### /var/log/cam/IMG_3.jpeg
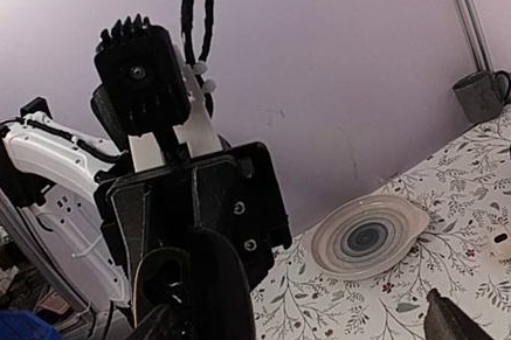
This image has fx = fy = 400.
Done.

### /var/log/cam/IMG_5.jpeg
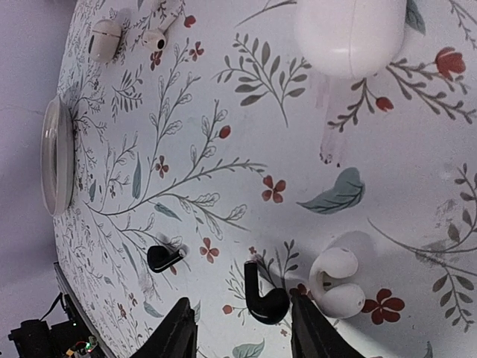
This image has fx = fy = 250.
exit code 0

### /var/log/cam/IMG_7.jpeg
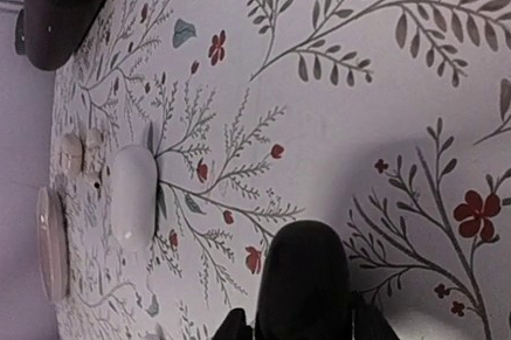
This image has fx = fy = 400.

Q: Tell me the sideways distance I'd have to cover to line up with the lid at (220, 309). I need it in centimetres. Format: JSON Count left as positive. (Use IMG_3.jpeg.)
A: {"left_cm": 2.3}
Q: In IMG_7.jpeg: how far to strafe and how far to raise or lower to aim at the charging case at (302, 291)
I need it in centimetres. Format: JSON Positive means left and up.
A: {"left_cm": 0.0, "up_cm": 1.8}
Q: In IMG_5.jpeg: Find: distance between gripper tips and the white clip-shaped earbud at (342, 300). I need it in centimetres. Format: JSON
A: {"result_cm": 3.9}
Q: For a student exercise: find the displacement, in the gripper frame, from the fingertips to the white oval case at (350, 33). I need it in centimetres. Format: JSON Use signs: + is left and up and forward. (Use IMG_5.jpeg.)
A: {"left_cm": -3.3, "up_cm": 9.9, "forward_cm": 1.5}
